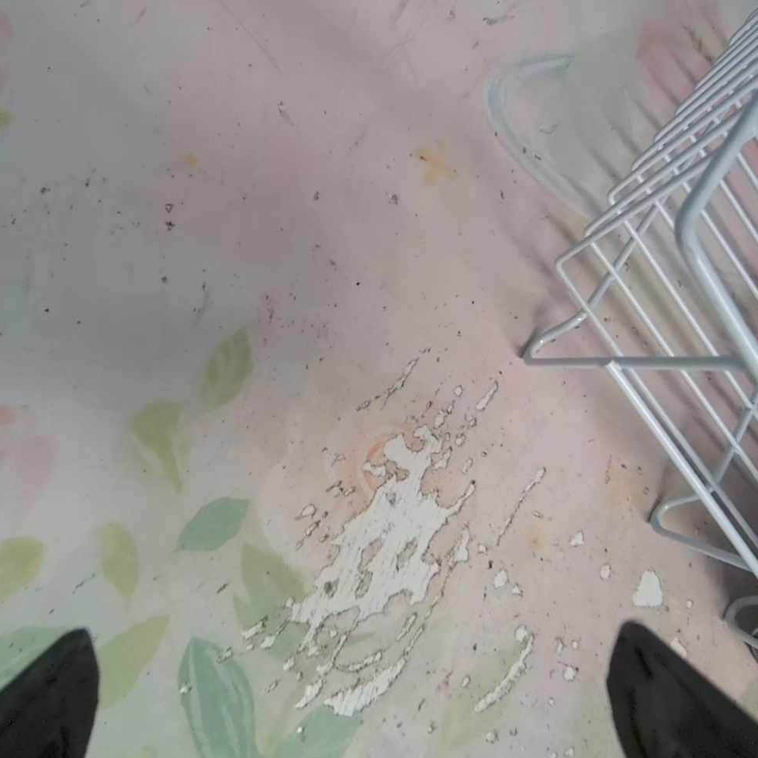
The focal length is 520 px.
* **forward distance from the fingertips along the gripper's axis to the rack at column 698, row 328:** 21.4 centimeters
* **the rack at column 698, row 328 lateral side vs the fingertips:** Right
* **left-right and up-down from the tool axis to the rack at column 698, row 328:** 20.8 centimeters right; 4.0 centimeters down
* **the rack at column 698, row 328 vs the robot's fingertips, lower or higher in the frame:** Higher
